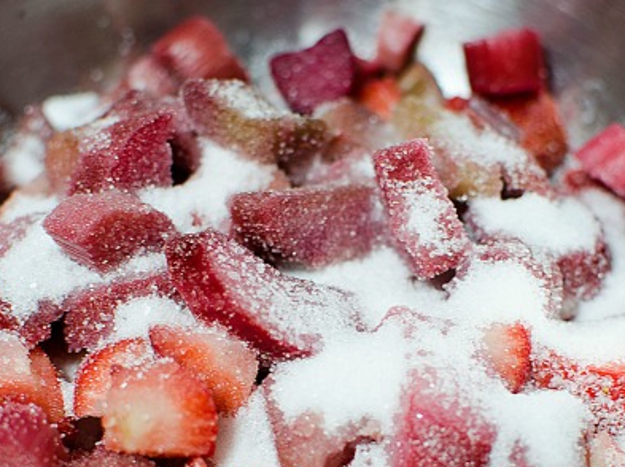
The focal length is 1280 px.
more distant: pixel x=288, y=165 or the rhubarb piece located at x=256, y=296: pixel x=288, y=165
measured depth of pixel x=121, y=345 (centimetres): 20.7
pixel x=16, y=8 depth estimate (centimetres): 25.3
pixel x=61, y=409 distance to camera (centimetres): 20.6
